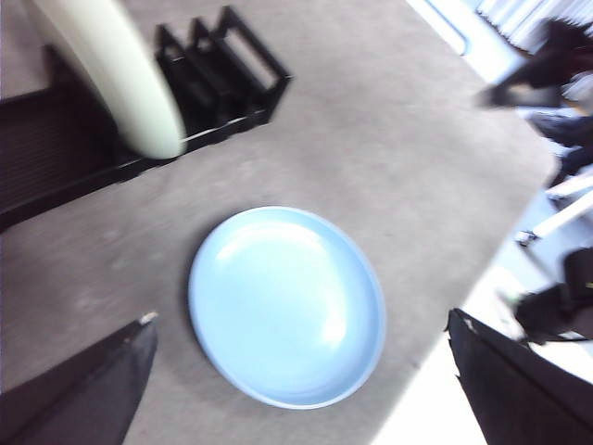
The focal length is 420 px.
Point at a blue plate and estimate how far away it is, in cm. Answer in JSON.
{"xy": [287, 310], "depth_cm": 42.1}
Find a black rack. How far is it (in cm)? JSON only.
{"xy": [65, 152], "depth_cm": 40.4}
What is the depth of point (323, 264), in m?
0.463
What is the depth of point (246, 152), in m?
0.509
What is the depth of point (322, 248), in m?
0.467
